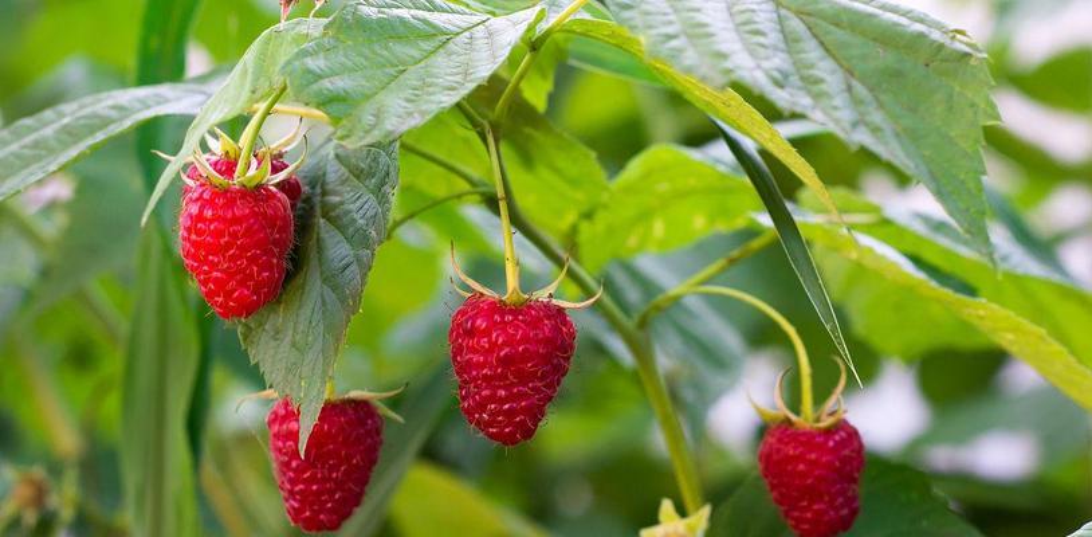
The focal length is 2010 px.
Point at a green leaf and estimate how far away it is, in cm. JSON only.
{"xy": [325, 274], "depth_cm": 28.6}
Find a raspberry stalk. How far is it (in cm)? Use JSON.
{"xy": [254, 133], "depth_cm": 27.9}
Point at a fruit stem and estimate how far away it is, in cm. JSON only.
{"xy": [619, 325], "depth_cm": 34.0}
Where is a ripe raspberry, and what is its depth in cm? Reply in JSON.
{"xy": [235, 243], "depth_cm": 27.9}
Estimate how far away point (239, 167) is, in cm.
28.3
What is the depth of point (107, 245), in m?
0.47
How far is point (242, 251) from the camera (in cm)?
28.0
